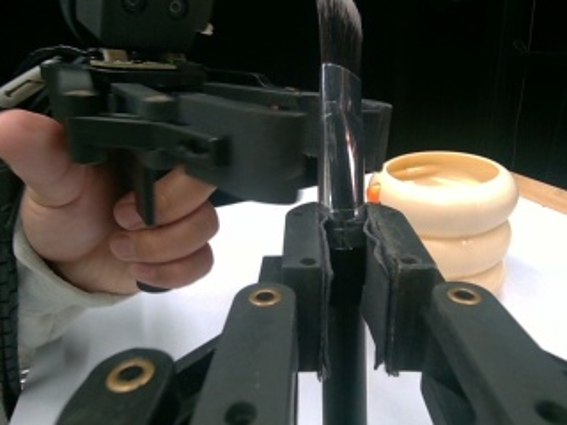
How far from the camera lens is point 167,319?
1.004ft

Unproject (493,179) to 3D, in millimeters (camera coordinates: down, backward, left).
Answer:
(-21, -241, -136)

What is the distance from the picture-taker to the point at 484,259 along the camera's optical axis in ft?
0.81

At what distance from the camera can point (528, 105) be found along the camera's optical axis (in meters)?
1.22

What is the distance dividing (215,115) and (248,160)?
1.7 centimetres

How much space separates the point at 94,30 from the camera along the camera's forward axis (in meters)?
0.16

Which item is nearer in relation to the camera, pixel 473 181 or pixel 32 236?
pixel 32 236

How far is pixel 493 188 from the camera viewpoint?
233 mm

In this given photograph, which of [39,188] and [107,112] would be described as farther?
[39,188]

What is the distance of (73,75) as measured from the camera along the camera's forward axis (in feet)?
0.46

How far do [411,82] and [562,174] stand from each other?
62.5cm

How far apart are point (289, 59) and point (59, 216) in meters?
0.72

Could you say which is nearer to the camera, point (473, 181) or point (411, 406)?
point (411, 406)

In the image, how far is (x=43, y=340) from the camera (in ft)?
0.87

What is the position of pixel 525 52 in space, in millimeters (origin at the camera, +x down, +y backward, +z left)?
(-511, -1167, -770)

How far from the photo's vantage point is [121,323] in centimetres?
30.7

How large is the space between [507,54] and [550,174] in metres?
0.43

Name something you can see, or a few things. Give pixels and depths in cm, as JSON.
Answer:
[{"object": "cup", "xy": [449, 208], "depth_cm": 23.0}]
